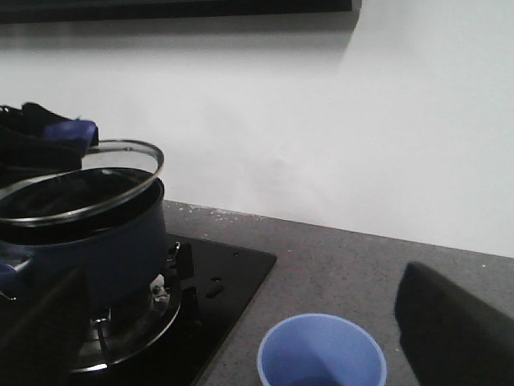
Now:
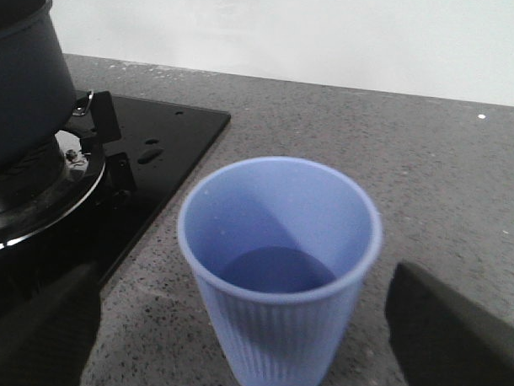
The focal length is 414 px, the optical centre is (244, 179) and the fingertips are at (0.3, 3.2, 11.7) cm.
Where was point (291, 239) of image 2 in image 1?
[328, 372]
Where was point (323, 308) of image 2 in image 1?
out of view
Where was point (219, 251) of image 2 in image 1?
[279, 378]
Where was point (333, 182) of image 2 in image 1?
[354, 334]
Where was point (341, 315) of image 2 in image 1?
out of view
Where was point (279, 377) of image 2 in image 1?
out of view
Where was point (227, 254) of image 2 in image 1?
[284, 381]
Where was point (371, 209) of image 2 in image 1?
[379, 357]
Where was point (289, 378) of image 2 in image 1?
out of view
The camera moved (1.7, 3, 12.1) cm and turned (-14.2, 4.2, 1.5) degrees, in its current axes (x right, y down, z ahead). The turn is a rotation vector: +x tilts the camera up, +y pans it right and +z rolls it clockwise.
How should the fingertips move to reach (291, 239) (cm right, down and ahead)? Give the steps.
Match in image 1: (328, 372)
Lens distortion: small, but the point shifts too little to triangulate reliably
Depth ≈ 21.9 cm
Right of the camera = (x − centre x) × depth ÷ focal length = (291 − 244) × 21.9 ÷ 414 = 2.5 cm
Down from the camera = (y − centre y) × depth ÷ focal length = (239 − 179) × 21.9 ÷ 414 = 3.2 cm
From the fingertips = (right, down, depth) − fingertips = (2.5, 3.2, 21.9) − (0.3, 3.2, 11.7) = (2.2, 0.0, 10.2) cm
Between the fingers? no
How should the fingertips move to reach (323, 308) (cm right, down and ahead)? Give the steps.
Match in image 1: out of view, so can't triangulate
Depth ≈ 15.2 cm
Right of the camera = (x − centre x) × depth ÷ focal length = (323 − 244) × 15.2 ÷ 414 = 2.9 cm
Down from the camera = (y − centre y) × depth ÷ focal length = (308 − 179) × 15.2 ÷ 414 = 4.7 cm
From the fingertips = (right, down, depth) − fingertips = (2.9, 4.7, 15.2) − (0.3, 3.2, 11.7) = (2.6, 1.5, 3.5) cm
Between the fingers? no
